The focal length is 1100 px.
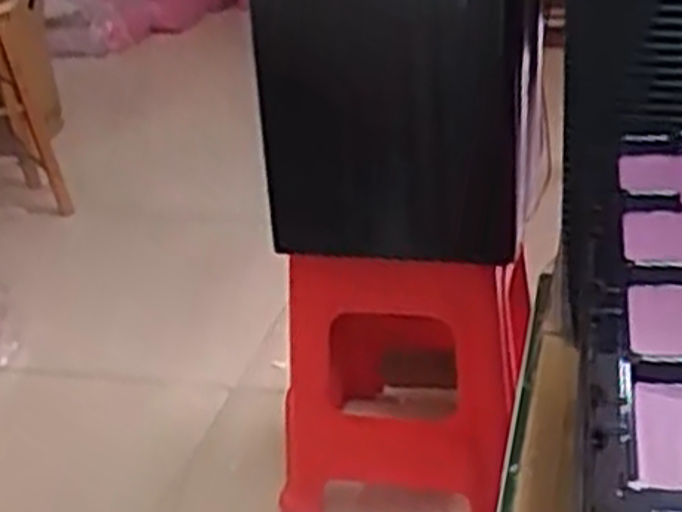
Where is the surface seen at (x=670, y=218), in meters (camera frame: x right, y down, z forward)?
(0.167, -0.019, 0.555)

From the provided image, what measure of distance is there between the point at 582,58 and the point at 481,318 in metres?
0.618

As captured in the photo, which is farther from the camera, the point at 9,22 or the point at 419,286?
the point at 9,22

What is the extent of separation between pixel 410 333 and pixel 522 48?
459 millimetres

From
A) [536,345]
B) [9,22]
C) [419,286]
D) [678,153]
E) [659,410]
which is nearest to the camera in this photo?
[659,410]

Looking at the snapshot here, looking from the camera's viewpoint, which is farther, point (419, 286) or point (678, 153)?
point (419, 286)

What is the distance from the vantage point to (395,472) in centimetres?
156.0

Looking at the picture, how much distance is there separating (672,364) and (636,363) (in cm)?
1.4

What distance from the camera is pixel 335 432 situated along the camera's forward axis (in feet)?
5.197

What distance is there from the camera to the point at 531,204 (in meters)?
1.615

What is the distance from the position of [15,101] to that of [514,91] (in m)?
1.508

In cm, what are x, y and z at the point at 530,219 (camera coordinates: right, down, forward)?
(28.4, -5.4, 165.2)

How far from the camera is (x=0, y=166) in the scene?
275.1cm

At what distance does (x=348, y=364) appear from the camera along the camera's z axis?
187.7 cm

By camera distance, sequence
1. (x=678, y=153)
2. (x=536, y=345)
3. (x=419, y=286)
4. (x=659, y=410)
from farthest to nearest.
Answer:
(x=419, y=286), (x=536, y=345), (x=678, y=153), (x=659, y=410)

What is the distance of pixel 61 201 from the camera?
269.3 cm

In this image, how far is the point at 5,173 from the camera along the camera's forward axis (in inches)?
108.22

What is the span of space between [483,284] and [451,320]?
2.53 inches

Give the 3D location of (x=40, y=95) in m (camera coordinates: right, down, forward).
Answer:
(-0.720, -0.384, 2.687)

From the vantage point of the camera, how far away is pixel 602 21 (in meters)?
0.854

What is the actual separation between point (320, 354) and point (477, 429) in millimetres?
331

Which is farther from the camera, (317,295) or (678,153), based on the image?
(317,295)

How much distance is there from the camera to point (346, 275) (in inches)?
57.84
